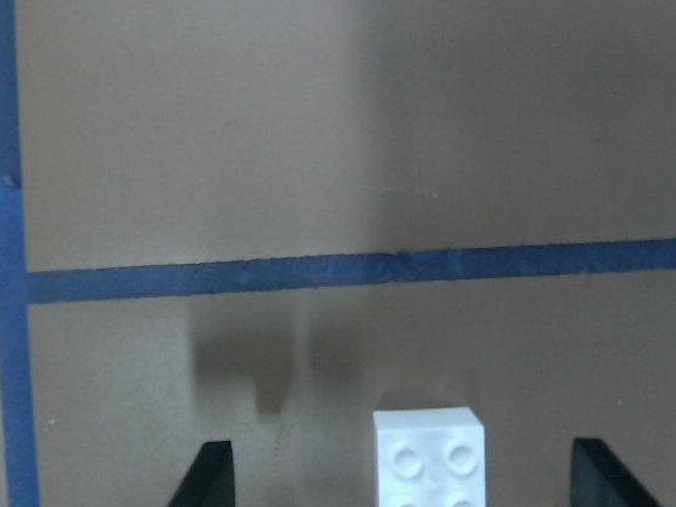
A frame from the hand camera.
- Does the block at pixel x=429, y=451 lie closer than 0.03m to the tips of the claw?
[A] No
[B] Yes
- [B] Yes
